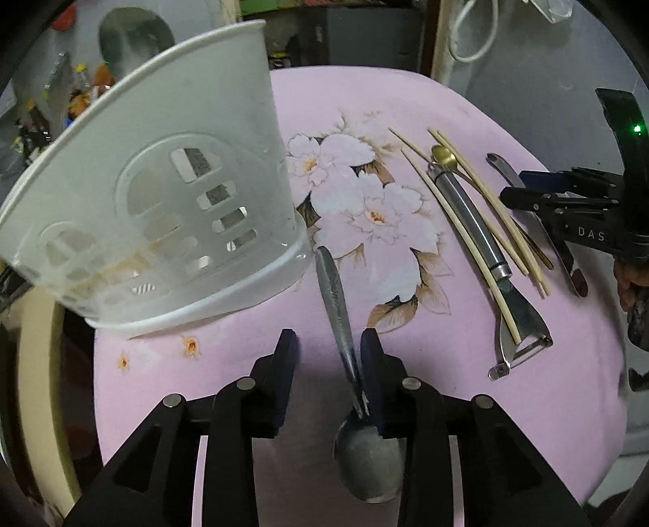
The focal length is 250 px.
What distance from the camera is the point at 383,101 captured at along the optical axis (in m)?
0.250

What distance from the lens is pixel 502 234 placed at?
6.18 inches

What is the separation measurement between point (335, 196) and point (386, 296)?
83mm

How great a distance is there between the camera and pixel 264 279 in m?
0.129

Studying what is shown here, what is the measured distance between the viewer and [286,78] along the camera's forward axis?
0.291 metres

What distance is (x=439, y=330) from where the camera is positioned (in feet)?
0.419

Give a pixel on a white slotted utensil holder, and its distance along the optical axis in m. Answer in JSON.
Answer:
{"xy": [162, 195], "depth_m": 0.066}

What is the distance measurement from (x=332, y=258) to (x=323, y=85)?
0.279 meters

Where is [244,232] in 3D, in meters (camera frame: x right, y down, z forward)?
(-0.034, -0.017, 0.101)

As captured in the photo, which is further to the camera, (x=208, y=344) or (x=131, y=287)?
(x=208, y=344)

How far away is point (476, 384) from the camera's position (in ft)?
0.366

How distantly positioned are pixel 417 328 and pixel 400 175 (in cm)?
12.7

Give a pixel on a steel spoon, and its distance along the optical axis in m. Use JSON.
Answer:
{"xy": [337, 292], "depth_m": 0.140}

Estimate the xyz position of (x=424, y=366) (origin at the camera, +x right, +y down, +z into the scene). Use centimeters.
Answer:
(5.3, 5.0, 11.9)

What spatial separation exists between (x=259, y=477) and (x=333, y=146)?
24.9cm

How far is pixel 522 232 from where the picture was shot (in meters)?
0.155

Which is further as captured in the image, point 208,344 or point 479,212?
point 479,212

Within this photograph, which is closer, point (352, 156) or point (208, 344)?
point (208, 344)

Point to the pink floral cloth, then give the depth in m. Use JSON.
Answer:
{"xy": [365, 101], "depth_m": 0.248}

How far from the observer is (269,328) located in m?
0.134
